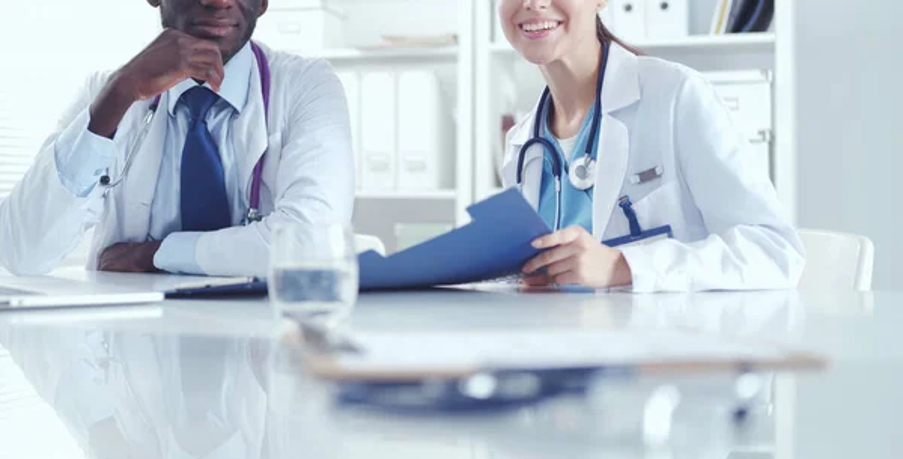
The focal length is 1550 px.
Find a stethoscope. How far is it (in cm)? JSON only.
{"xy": [578, 166], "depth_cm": 231.2}
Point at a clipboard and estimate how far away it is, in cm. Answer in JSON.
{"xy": [553, 361], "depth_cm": 101.1}
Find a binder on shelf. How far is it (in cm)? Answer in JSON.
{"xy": [378, 131], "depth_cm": 365.8}
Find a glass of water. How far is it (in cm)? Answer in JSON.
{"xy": [313, 271], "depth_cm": 133.3}
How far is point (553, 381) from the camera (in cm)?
101.0
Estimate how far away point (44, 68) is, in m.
4.22
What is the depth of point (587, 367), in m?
1.01
